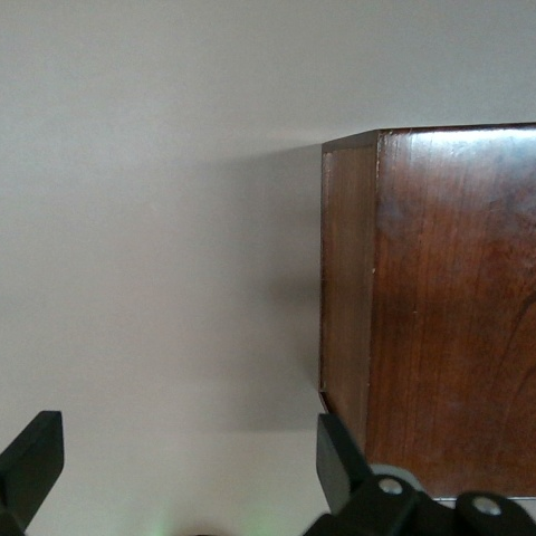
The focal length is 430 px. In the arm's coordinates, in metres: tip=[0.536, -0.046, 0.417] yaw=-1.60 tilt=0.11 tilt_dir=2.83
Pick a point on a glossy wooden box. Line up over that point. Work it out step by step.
Glossy wooden box: pixel (444, 318)
Where the gripper would land: (219, 257)
Error right in the picture ≈ 0.200 m
Error up in the picture ≈ -0.020 m
Picture right, in the arm's axes = (cos(yaw), sin(yaw)) = (cos(-1.60), sin(-1.60)) = (-0.029, -1.000)
Picture up, in the arm's axes = (-sin(yaw), cos(yaw)) = (1.000, -0.029)
Move = error right × picture right + error up × picture up = 0.200 × (-0.029, -1.000) + (-0.020) × (1.000, -0.029) = (-0.026, -0.199) m
Target = tip + move = (0.536, -0.046) + (-0.026, -0.199) = (0.510, -0.245) m
Length of the move = √((-0.026)² + (-0.199)²) = 0.201 m
Lined up before moving (within 0.02 m)? 0.201 ≥ 0.02, so no
